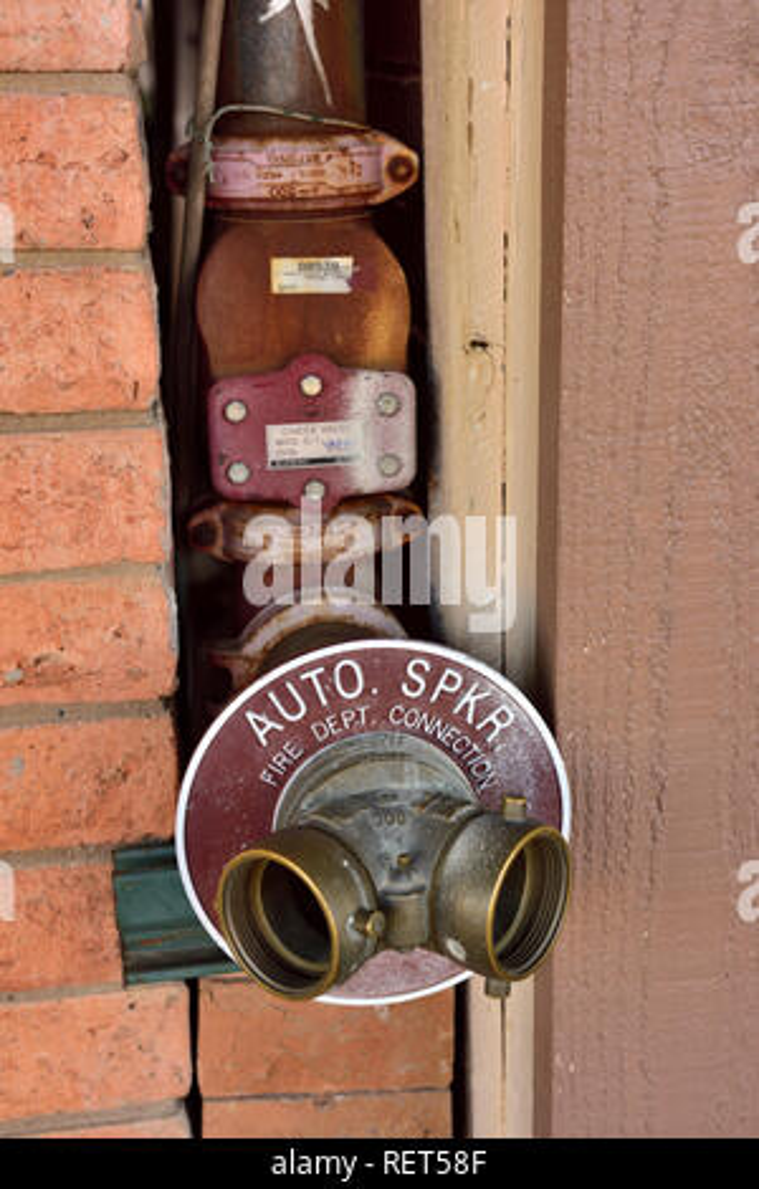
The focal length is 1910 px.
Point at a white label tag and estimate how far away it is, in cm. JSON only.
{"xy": [314, 443], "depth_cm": 128.9}
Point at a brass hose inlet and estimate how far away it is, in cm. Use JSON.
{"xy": [393, 899], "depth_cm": 112.1}
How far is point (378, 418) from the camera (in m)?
1.298
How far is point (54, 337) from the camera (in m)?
1.204
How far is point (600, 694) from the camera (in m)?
1.213
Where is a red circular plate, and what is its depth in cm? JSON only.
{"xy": [350, 712], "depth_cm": 122.0}
